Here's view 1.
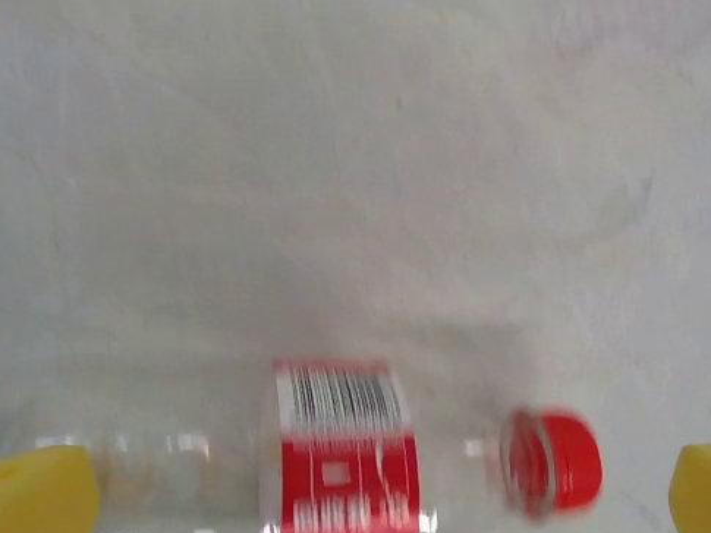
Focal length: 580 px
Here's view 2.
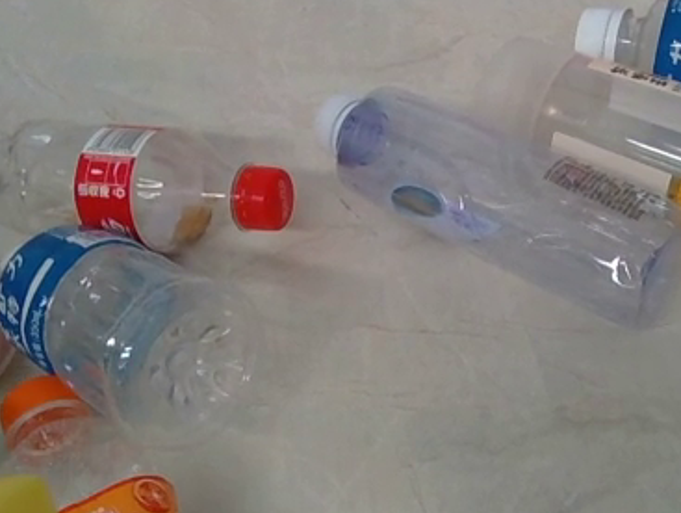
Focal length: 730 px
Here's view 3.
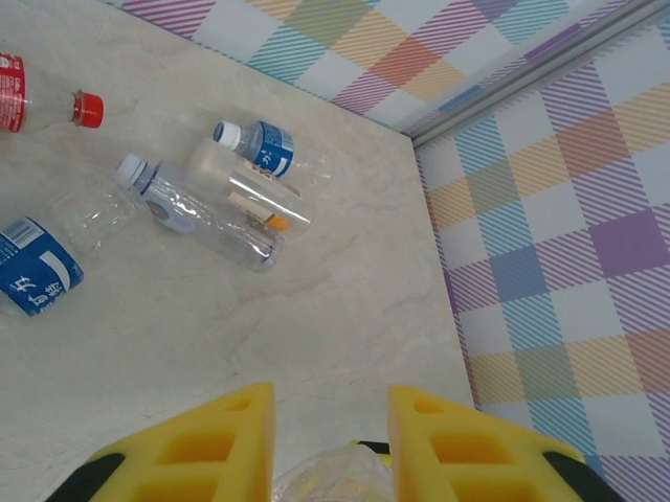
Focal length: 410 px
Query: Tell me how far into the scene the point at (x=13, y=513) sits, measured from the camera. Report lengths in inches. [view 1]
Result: 3.0
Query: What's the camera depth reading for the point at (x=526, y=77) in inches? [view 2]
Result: 12.8
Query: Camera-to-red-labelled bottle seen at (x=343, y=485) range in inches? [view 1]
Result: 4.9
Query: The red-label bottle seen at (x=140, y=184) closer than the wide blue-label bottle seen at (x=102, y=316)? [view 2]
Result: no
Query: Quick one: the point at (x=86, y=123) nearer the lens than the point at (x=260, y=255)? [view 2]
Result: no
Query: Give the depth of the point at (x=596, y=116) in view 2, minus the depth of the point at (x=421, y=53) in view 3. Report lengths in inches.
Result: -13.9
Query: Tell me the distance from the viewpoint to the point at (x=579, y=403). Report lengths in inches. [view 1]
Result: 8.3
